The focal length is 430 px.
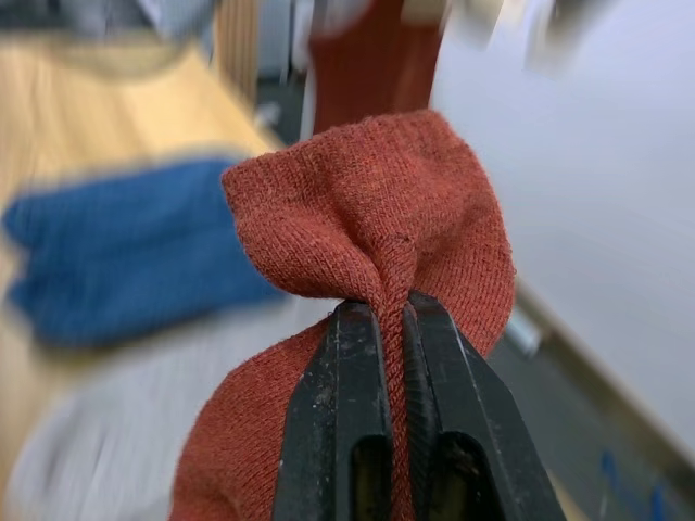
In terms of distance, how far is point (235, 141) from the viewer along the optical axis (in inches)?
14.89

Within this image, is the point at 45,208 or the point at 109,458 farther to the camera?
the point at 45,208

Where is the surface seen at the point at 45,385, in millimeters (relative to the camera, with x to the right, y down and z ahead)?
(-156, 66, 216)

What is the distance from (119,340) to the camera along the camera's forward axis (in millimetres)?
232

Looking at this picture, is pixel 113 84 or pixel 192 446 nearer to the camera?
pixel 192 446

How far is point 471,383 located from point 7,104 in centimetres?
44.6

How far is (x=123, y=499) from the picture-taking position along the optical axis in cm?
18.2

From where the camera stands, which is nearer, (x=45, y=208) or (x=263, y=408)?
(x=263, y=408)

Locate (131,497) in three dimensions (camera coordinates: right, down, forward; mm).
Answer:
(-95, 104, 183)

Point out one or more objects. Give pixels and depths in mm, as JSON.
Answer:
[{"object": "rust red sock", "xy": [369, 218], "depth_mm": 100}]

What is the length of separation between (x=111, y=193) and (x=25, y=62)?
23.3cm

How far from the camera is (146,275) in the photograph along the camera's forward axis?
254 mm

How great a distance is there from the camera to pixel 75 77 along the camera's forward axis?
0.40 meters

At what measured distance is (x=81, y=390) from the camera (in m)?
0.21

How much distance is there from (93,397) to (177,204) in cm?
14.2

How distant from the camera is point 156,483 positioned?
7.43 inches

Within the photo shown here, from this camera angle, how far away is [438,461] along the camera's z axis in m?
0.06
